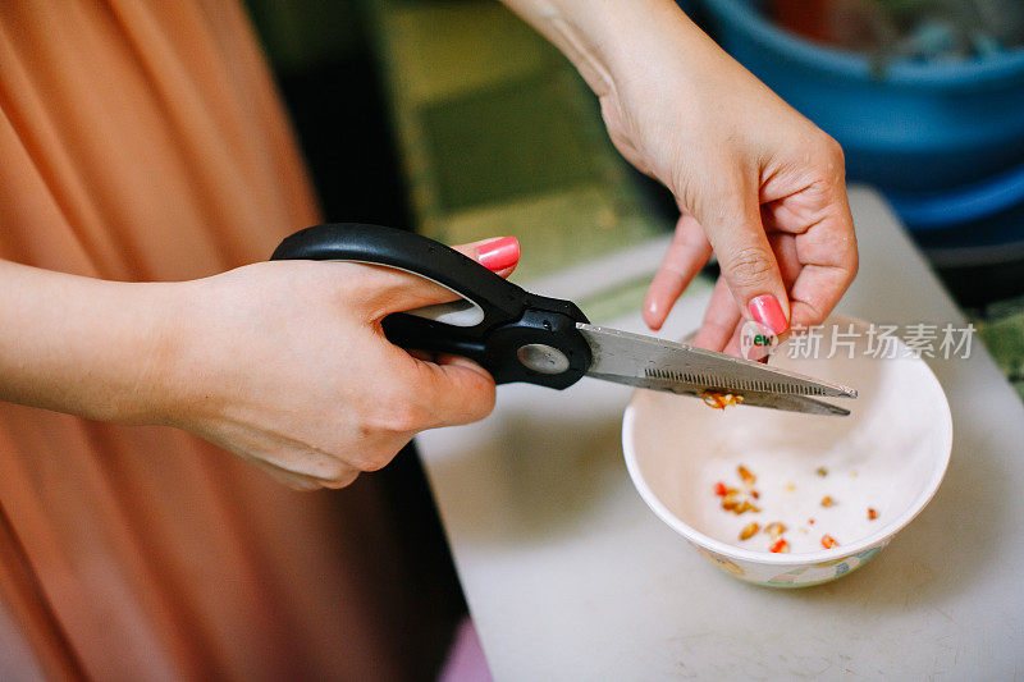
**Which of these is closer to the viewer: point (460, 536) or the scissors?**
the scissors

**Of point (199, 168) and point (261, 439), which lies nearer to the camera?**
point (261, 439)

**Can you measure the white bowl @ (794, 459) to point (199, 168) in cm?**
roughly 24.9 centimeters

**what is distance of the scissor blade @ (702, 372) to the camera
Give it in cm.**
roughly 36.3 centimeters

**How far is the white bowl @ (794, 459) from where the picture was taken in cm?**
roughly 41.3 centimeters

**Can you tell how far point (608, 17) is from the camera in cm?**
roughly 38.0 centimeters

